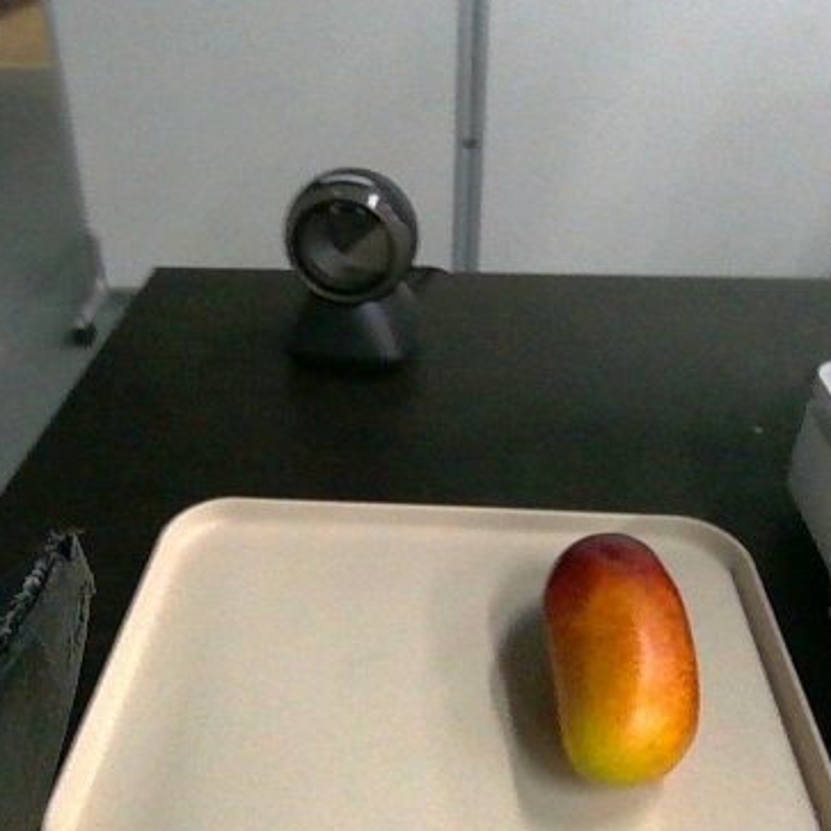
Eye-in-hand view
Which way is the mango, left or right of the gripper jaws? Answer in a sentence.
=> To line up with the mango, the gripper must shift right.
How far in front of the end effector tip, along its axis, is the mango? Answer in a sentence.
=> The mango lies ahead of the gripper tips, along the gripper axis, by 0.168m.
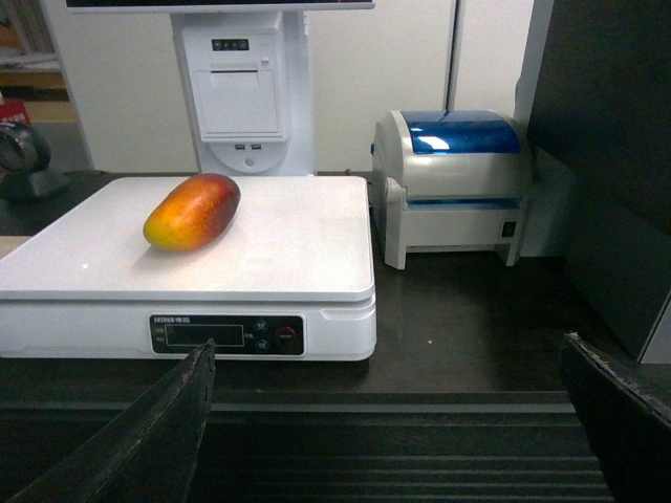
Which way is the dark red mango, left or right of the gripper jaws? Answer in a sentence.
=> To line up with the dark red mango, the gripper must shift left.
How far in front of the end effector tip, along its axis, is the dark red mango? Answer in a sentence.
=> The dark red mango lies ahead of the gripper tips, along the gripper axis, by 0.274m.
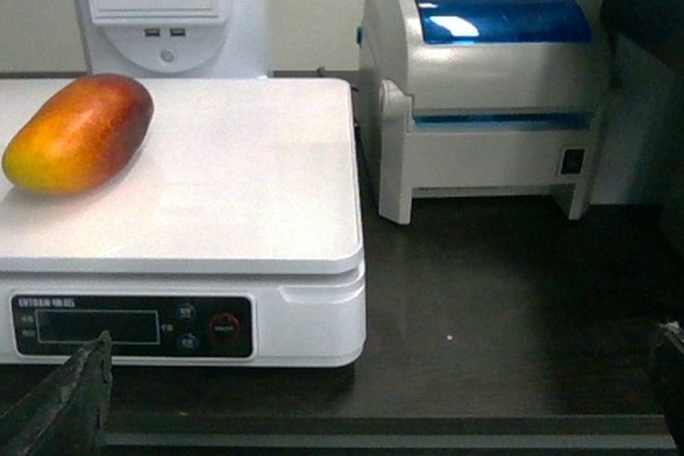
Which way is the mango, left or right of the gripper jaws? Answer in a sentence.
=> To line up with the mango, the gripper must shift left.
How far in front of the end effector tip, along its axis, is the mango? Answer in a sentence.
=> The mango lies ahead of the gripper tips, along the gripper axis, by 0.271m.
